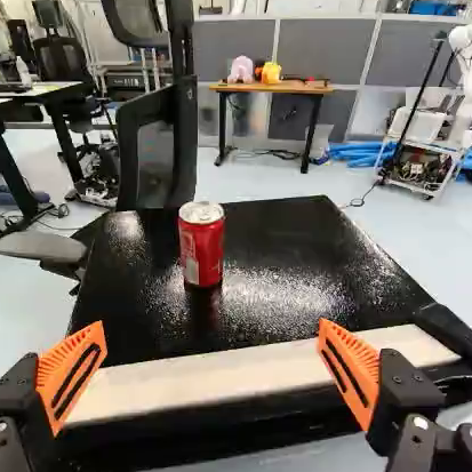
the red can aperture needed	54 mm
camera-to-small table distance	2256 mm
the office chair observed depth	644 mm
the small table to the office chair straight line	2128 mm
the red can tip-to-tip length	112 mm
